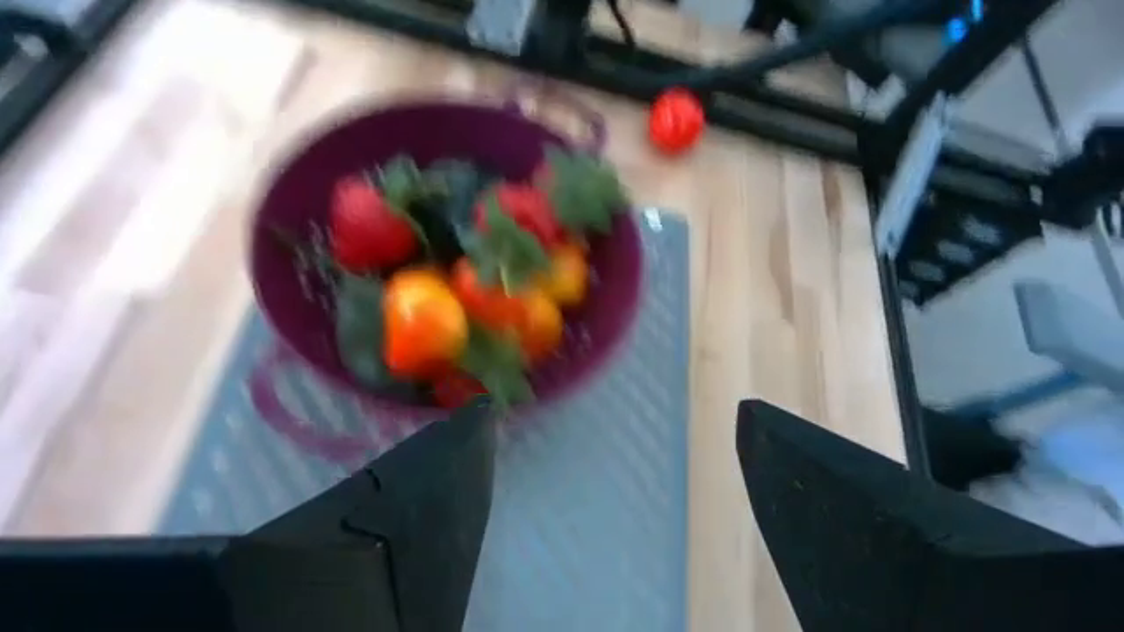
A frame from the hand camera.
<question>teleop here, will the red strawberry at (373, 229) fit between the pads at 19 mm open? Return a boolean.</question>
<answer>false</answer>
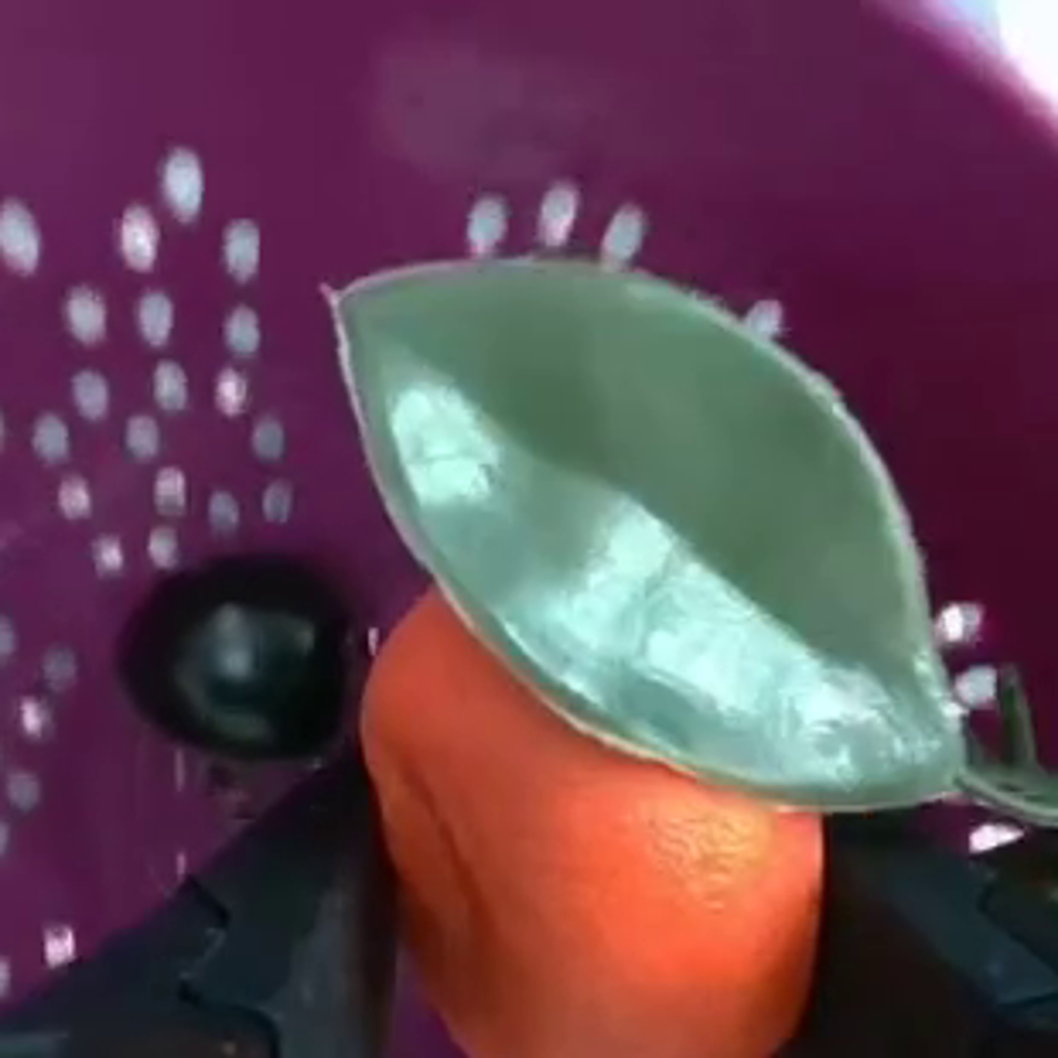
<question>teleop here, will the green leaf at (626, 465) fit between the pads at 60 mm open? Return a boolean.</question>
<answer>true</answer>
